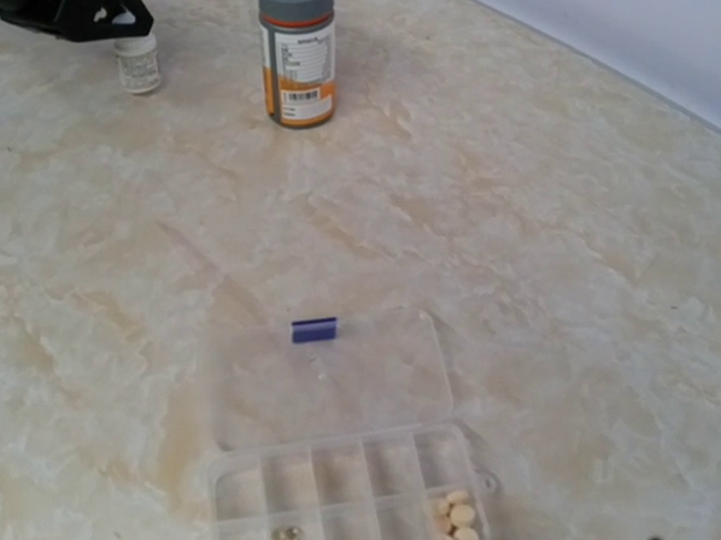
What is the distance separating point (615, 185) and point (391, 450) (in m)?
0.270

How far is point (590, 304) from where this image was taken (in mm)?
373

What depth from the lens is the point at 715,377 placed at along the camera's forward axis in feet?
1.125

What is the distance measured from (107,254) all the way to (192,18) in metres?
0.293

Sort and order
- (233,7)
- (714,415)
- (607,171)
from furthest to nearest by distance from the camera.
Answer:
1. (233,7)
2. (607,171)
3. (714,415)

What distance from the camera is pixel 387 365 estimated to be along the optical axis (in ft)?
1.116

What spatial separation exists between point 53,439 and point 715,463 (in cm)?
36.4

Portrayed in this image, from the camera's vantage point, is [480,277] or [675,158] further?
[675,158]

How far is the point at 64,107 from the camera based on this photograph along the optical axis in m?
0.467

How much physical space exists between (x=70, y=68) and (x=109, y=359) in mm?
309

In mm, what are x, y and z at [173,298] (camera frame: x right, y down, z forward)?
(-112, 17, 359)

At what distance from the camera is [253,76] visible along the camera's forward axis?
0.500 metres

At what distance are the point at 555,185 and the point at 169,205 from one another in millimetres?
274

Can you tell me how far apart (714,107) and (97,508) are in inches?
22.78

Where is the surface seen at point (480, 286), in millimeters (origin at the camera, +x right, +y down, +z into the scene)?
(74, 10, 377)

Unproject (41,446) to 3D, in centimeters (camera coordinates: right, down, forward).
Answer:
(-16.9, 9.4, 29.7)

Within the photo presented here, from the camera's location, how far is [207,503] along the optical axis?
287mm

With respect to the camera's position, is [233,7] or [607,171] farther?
[233,7]

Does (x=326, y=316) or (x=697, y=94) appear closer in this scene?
(x=326, y=316)

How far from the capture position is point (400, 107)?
0.481 meters

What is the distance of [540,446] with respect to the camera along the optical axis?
0.314 metres

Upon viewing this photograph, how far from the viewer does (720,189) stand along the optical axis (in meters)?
0.447

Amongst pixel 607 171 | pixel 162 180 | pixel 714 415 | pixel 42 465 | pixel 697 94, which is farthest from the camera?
pixel 697 94
